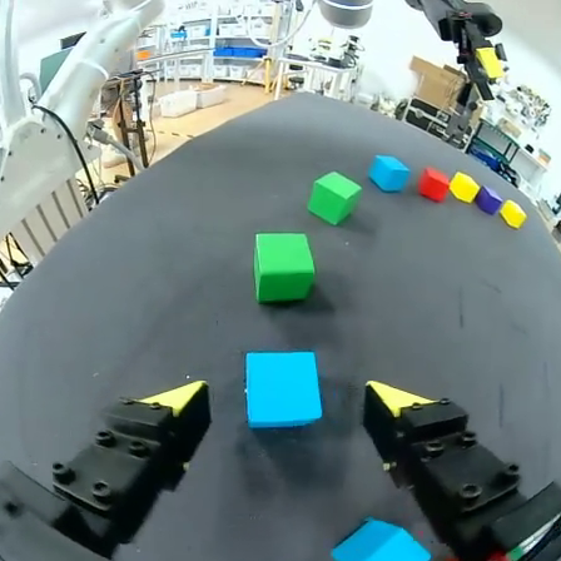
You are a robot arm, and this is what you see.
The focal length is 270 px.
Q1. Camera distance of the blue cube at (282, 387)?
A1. The camera is 10.5 centimeters from the blue cube at (282, 387).

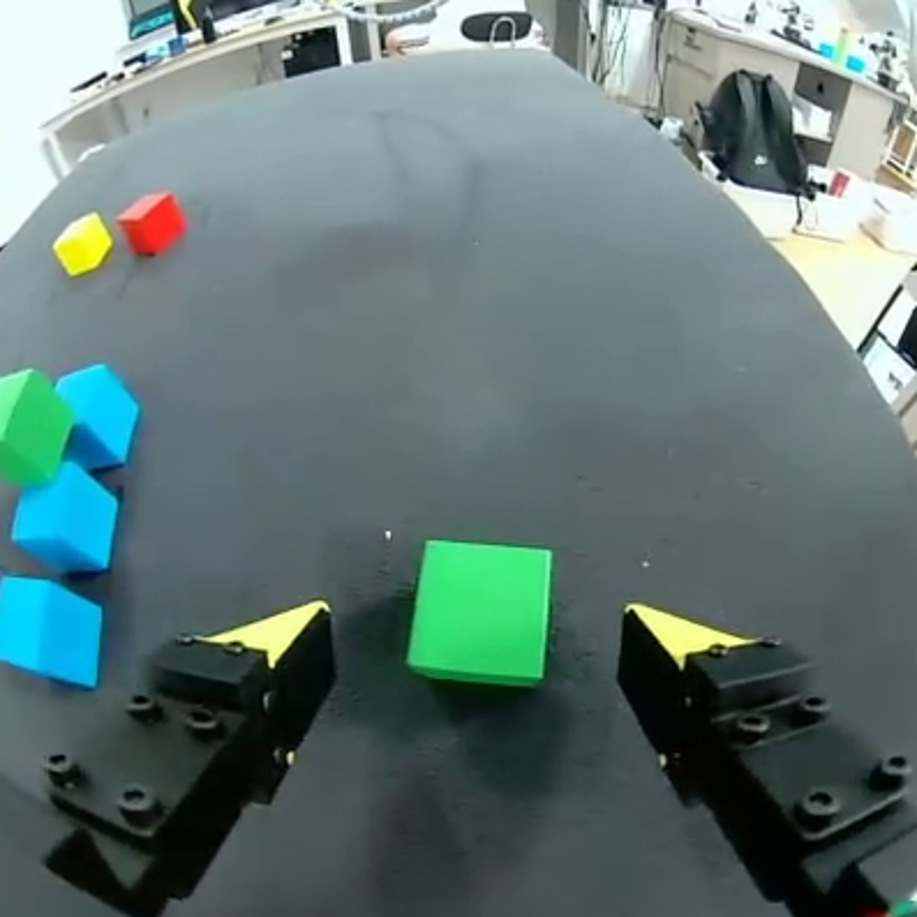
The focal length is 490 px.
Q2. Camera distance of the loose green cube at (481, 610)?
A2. The camera is 10.2 centimeters from the loose green cube at (481, 610).

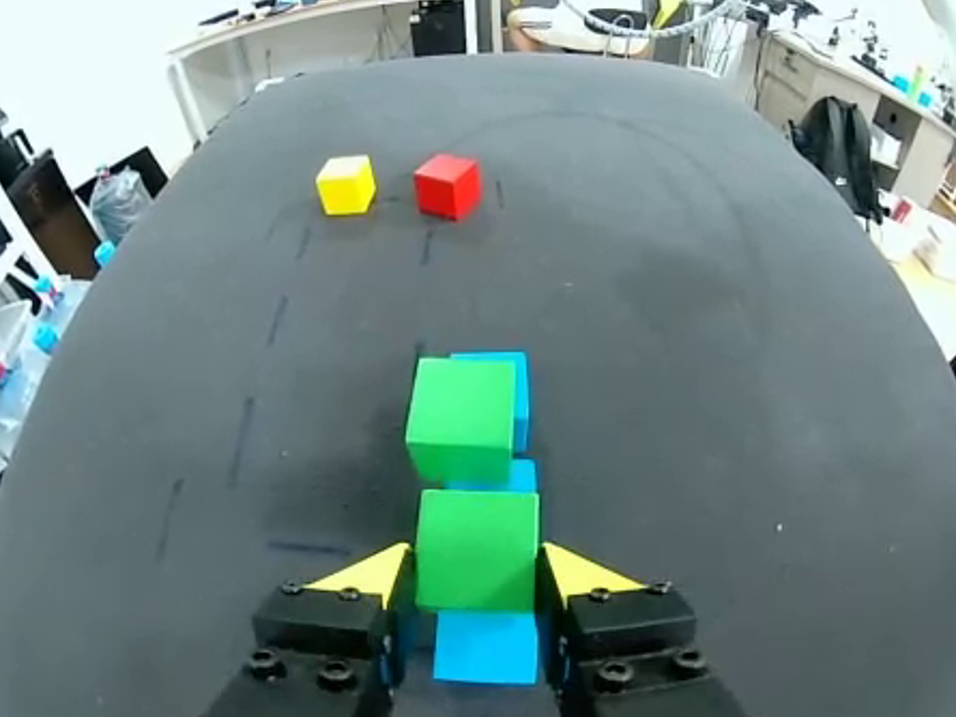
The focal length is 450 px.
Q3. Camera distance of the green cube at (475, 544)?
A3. The camera is 10.4 centimeters from the green cube at (475, 544).

